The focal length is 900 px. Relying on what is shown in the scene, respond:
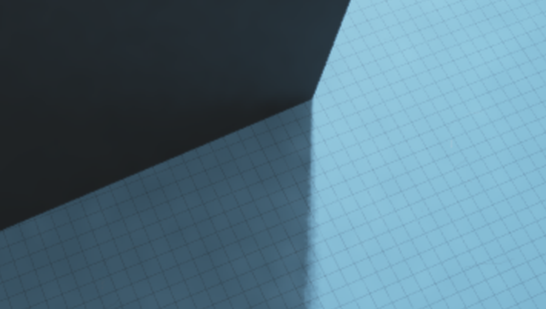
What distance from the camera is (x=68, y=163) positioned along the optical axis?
16.19 inches

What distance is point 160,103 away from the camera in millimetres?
403

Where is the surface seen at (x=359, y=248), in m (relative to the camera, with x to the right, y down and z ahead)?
(0.043, 0.047, 0.466)

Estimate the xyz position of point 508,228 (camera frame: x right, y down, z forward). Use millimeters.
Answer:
(121, 38, 482)

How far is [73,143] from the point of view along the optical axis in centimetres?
39.4

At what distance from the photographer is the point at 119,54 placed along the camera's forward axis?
0.343 m

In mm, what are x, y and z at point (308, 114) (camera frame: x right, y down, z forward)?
(19, -22, 492)

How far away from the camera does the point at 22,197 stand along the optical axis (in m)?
0.420

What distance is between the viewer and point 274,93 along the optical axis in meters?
0.460

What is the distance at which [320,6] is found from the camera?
0.395 meters

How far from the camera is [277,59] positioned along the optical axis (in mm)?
423

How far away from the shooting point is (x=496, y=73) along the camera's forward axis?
518 mm
